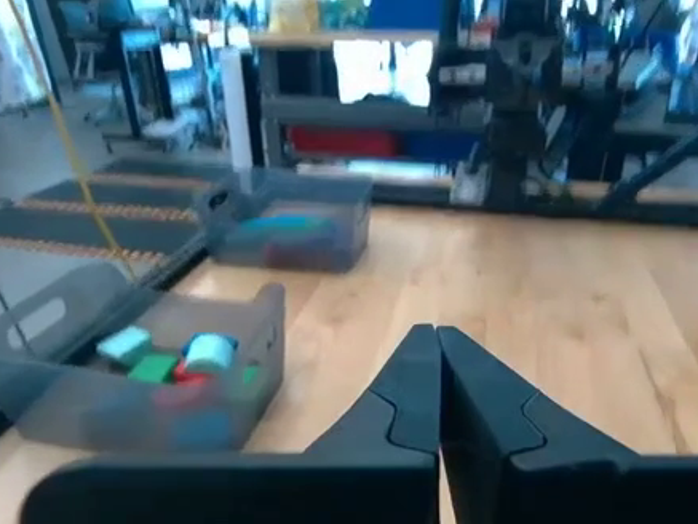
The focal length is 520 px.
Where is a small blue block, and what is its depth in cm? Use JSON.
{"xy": [123, 347], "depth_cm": 44.5}
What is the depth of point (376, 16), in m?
2.143
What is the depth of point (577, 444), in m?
0.060
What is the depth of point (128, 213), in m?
2.991
